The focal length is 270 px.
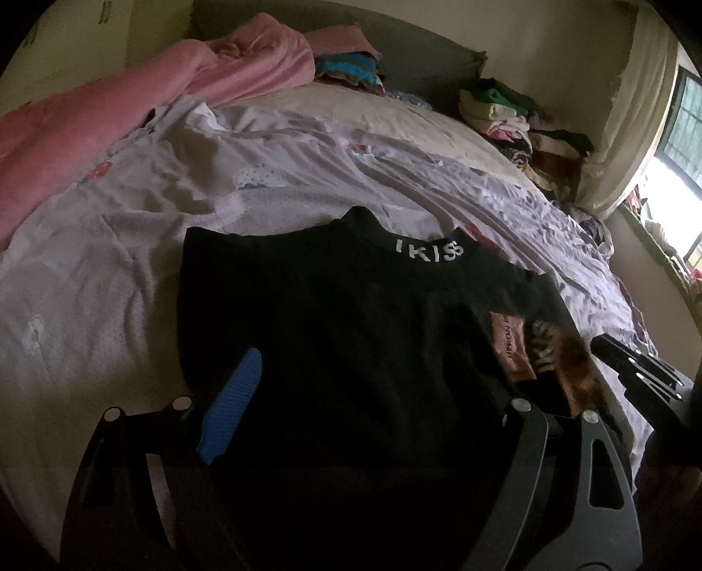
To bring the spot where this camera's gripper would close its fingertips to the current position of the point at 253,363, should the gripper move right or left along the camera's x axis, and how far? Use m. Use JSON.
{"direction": "left", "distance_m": 0.040}

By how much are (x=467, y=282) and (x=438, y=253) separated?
0.040 metres

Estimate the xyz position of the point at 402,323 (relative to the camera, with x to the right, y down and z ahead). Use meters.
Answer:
(0.035, 0.030, 0.183)

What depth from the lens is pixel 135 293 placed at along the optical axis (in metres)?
0.145

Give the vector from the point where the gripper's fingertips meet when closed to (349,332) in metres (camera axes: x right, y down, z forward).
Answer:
(-0.001, -0.002, 0.034)

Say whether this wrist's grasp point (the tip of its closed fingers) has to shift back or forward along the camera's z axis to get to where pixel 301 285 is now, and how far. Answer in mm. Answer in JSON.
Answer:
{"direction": "forward", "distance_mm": 48}

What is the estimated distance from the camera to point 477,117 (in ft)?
4.406

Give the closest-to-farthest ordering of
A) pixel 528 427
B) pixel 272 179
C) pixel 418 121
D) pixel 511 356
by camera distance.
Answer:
pixel 528 427
pixel 511 356
pixel 272 179
pixel 418 121

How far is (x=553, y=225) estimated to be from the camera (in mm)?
519

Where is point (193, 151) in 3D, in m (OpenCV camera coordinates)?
(-0.215, -0.175, 0.294)

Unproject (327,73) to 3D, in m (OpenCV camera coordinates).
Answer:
(-0.121, -1.092, 1.122)

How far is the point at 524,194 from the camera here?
0.596 m

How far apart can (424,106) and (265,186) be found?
1.625 metres

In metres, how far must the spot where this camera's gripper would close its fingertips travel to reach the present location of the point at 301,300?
0.054

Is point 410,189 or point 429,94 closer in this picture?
point 410,189

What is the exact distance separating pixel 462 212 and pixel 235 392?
1.225 feet

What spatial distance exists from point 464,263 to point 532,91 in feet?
8.502

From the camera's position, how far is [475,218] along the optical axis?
0.381 m

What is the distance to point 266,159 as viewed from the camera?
0.298m

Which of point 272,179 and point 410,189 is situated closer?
point 272,179

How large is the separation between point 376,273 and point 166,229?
0.572 feet

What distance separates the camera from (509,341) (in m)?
0.198

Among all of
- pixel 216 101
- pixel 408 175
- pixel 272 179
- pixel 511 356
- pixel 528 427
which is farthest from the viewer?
pixel 216 101

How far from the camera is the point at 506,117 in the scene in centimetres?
119.8

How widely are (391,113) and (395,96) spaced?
0.659 metres

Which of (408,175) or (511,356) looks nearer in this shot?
(511,356)

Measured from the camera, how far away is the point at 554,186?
137.7 centimetres
